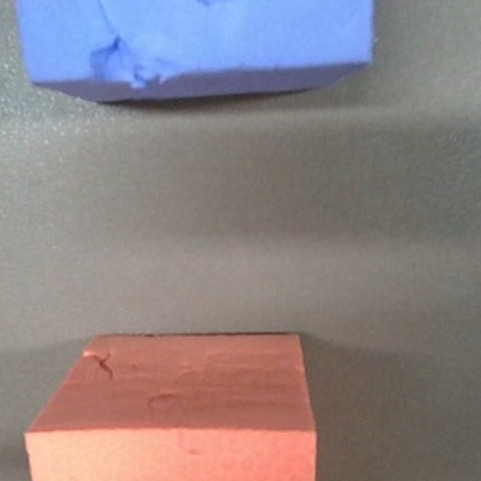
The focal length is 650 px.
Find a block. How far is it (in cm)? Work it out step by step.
Pixel: (133, 9)
Opposite edges: (19, 11), (372, 11)
Size in the image = 372 - 19 = 353 px
Physical size ≈ 6.1 cm
Distance = focal length × physical size / size in the image = 650 × 6.1 / 353 = 11.2 cm
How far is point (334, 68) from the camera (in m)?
0.121
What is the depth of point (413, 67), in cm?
16.8
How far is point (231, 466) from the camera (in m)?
0.133
